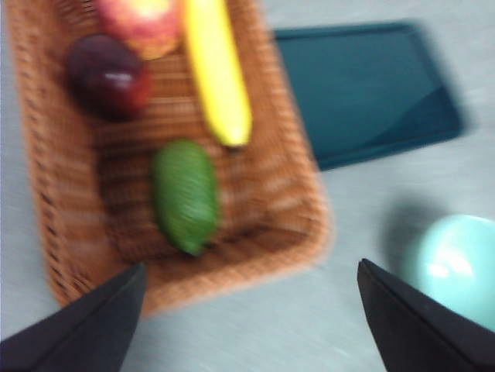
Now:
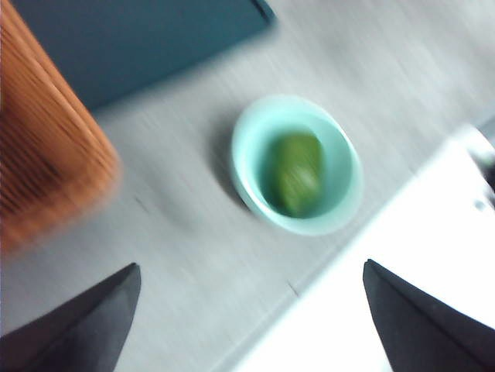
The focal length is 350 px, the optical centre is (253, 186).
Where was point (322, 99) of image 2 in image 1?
out of view
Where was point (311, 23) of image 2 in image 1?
out of view
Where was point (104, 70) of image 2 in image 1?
[315, 131]
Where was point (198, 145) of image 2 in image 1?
[374, 221]
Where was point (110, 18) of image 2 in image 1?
[332, 88]
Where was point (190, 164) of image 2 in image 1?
[363, 237]
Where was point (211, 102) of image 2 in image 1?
[395, 185]
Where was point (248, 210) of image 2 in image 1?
hidden
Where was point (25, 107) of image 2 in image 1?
[257, 150]
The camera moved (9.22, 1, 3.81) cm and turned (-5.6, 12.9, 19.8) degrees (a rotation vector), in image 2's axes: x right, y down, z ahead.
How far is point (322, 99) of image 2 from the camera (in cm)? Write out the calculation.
In image 1: out of view, so can't triangulate
Depth: about 41.3 cm
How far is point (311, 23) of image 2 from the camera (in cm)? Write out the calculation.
In image 1: out of view, so can't triangulate
Depth: about 44.7 cm
